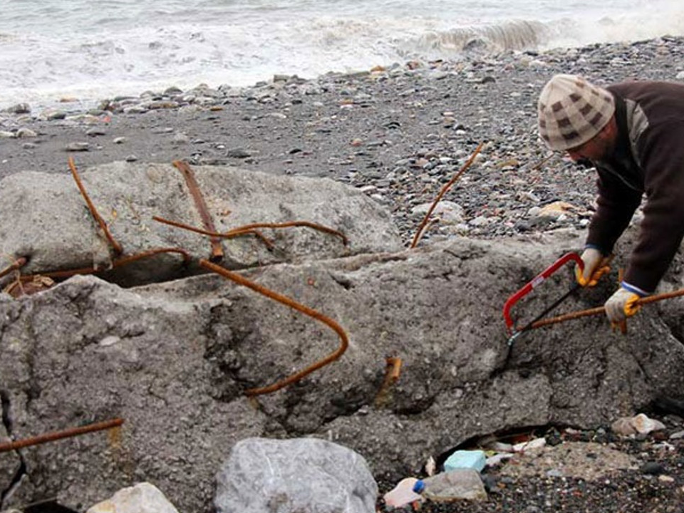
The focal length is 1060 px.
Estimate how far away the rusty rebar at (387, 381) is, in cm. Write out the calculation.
Edge pixels: (396, 356), (381, 406)
Physical size ≈ 19.8 cm
Size in pixels = √((396 − 381)² + (406 − 356)²) = 52 px
Depth = focal length × physical size ÷ size in pixels = 1060 × 19.8 ÷ 52 = 403.6 cm
